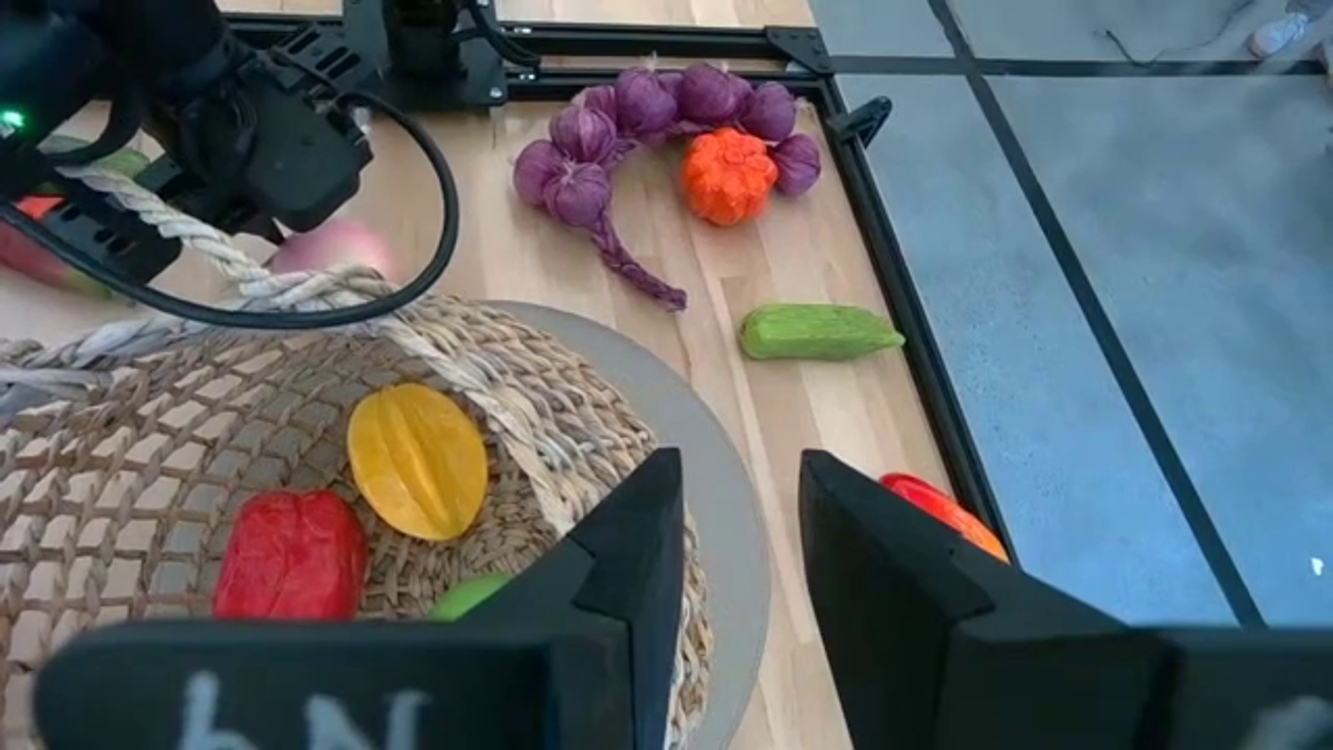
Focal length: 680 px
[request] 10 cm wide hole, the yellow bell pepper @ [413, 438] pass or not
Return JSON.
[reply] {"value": true}
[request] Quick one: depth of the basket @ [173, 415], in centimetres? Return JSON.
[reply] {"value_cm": 38.1}
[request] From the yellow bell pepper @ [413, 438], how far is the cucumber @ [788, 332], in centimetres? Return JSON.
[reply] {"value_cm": 28.1}
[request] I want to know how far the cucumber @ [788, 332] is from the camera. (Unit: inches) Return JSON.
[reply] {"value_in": 20.3}
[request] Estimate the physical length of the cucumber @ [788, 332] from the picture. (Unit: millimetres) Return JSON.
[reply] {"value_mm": 127}
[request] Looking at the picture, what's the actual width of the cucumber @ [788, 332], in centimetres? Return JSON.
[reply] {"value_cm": 4.3}
